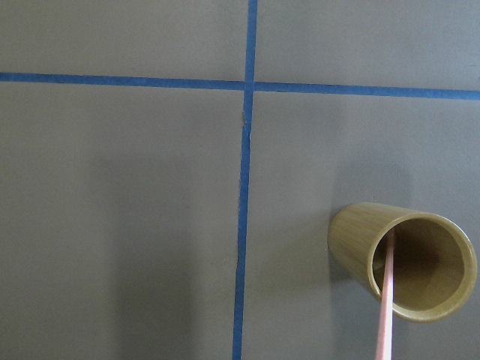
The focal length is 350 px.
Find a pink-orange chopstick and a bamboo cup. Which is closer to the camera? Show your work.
Pink-orange chopstick: at (384, 339), depth ≈ 21.4 cm
Bamboo cup: at (436, 259), depth ≈ 30.3 cm
Depths: 21.4 < 30.3
Answer: pink-orange chopstick
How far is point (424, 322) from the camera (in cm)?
25.6
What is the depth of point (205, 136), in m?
0.39
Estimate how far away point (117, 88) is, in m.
0.39
